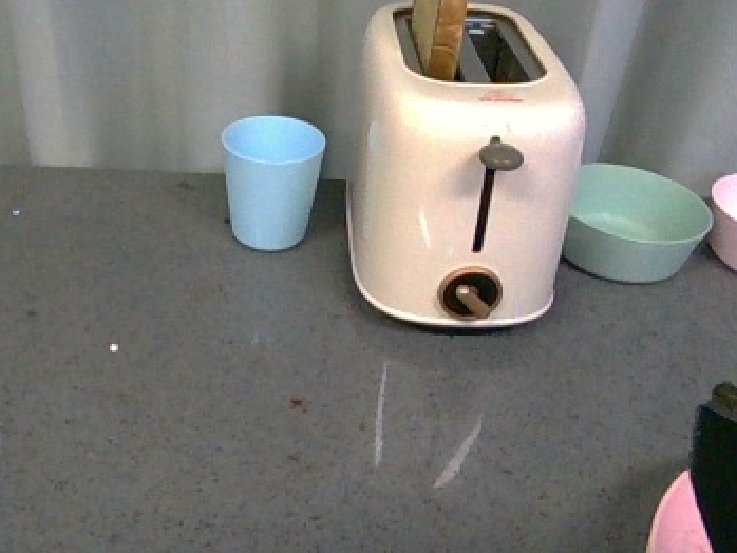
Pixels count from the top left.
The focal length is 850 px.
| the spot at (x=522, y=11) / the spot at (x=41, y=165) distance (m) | 0.432 |
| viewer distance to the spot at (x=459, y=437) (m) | 0.492 |
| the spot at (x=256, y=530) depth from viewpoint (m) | 0.420 |
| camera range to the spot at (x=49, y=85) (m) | 0.673 |
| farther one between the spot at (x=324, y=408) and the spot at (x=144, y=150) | spot at (x=144, y=150) |
